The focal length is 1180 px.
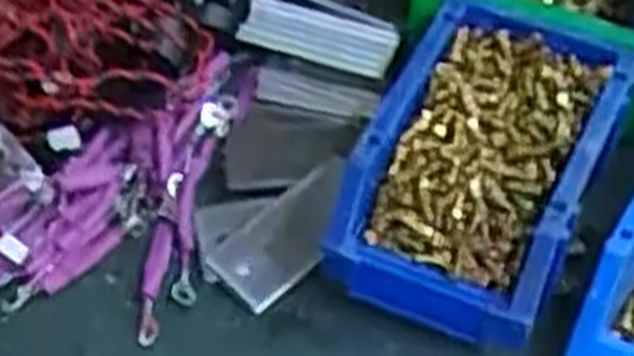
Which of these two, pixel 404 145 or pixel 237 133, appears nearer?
pixel 404 145

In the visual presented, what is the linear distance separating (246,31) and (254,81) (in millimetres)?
33

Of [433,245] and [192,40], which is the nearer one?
[433,245]

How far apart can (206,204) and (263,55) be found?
4.28 inches

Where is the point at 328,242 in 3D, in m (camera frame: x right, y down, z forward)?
(0.005, 0.029, 0.531)

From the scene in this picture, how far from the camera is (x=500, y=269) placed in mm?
518

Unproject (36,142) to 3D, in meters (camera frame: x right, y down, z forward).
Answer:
(-0.140, -0.017, 0.598)

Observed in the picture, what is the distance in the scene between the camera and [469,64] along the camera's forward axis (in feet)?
1.886

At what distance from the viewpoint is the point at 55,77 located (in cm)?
57.0

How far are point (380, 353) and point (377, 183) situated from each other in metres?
0.078

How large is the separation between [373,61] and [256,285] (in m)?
0.160

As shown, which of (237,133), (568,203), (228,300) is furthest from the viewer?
(237,133)

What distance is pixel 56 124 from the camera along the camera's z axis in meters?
0.595

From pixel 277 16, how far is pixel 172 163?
0.115 meters

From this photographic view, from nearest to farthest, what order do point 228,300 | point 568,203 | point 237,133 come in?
point 568,203 → point 228,300 → point 237,133

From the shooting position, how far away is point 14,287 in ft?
1.824

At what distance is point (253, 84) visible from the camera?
649 millimetres

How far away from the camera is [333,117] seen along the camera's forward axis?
62.6 centimetres

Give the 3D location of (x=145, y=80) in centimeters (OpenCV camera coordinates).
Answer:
(-8.1, -4.6, 56.6)

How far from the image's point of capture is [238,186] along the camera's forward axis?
23.56 inches

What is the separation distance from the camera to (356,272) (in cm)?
53.6

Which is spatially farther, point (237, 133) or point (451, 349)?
point (237, 133)

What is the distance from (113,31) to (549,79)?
0.221 m
